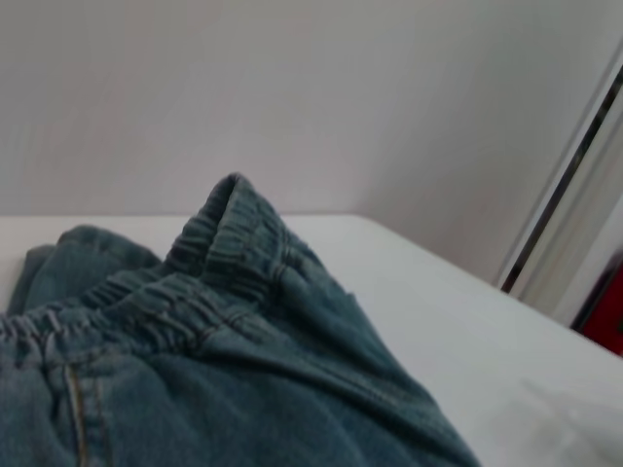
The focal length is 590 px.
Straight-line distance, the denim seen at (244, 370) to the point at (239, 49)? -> 29.5 centimeters
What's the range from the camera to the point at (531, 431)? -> 37.1 centimeters
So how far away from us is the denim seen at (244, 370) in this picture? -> 26.5 centimeters
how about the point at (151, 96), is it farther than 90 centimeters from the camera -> no
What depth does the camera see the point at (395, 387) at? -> 28.6 centimeters
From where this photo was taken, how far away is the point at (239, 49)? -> 47.3 centimeters
